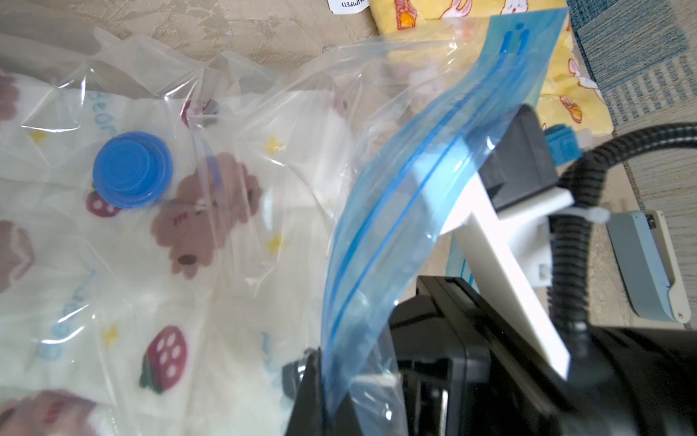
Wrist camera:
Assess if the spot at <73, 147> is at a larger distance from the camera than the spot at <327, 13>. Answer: Nope.
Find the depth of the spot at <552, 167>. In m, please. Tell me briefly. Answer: Close to 0.095 m.
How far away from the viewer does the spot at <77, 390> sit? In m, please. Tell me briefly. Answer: Approximately 0.154 m.
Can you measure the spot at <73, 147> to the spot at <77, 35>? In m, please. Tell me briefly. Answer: Looks like 0.108 m.
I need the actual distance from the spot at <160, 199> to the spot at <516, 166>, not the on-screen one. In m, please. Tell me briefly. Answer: Best guess: 0.225 m.
